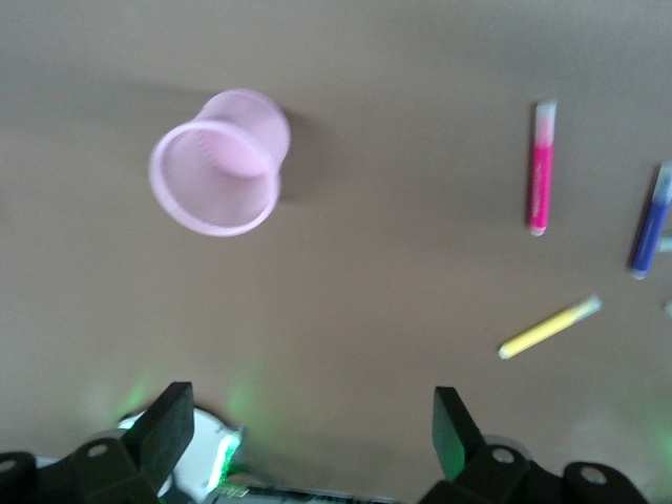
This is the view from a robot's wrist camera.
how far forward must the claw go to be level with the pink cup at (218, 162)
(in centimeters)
23 centimeters forward.
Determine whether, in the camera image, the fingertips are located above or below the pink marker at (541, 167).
The fingertips appear below the pink marker at (541, 167) in the camera image.
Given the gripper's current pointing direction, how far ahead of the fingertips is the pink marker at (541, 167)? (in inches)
About 9 inches.
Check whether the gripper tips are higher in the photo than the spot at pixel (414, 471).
Yes.
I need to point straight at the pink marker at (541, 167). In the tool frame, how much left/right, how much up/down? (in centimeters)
Shift 20 centimeters to the right and 13 centimeters up.
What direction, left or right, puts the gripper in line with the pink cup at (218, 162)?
Left, I think.
